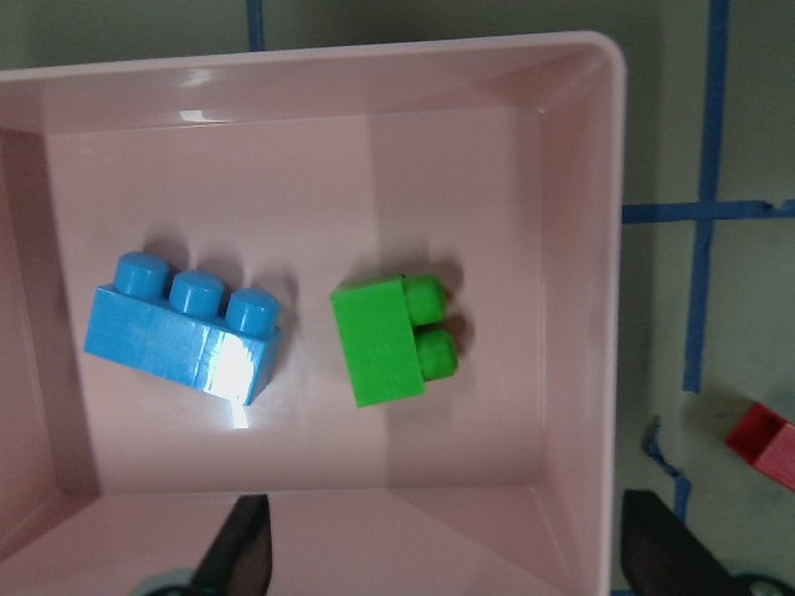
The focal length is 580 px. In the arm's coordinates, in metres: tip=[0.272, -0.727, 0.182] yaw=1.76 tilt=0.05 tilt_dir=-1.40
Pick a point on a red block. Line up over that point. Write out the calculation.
Red block: at (763, 437)
Going straight down, the gripper lands at: (436, 375)
Error right in the image ≈ 0.181 m
Error up in the image ≈ -0.043 m
Image right, in the arm's axes = (cos(yaw), sin(yaw)) = (cos(1.76), sin(1.76)) = (-0.188, 0.982)
Image up, in the arm's axes = (-sin(yaw), cos(yaw)) = (-0.982, -0.188)
Move = error right × image right + error up × image up = 0.181 × (-0.188, 0.982) + (-0.043) × (-0.982, -0.188) = (0.008, 0.186) m
New position = tip + move = (0.272, -0.727) + (0.008, 0.186) = (0.280, -0.541) m
Length of the move = √(0.008² + 0.186²) = 0.186 m
Lined up before moving (within 0.02 m)? 0.186 ≥ 0.02, so no
